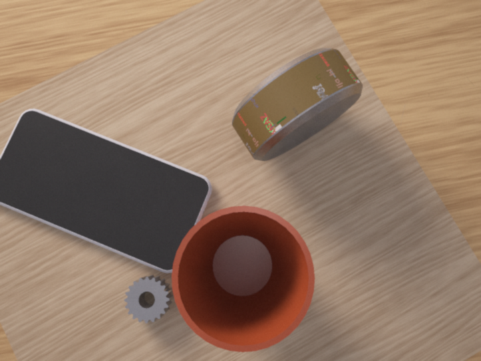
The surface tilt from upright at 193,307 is 6°.
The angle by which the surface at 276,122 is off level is 37°.
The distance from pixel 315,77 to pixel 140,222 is 16 centimeters.
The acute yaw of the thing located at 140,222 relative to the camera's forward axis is 68°.
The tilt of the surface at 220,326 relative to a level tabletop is 84°.
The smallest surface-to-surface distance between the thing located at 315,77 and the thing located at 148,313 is 11 centimeters.
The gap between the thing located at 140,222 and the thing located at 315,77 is 4 centimeters.
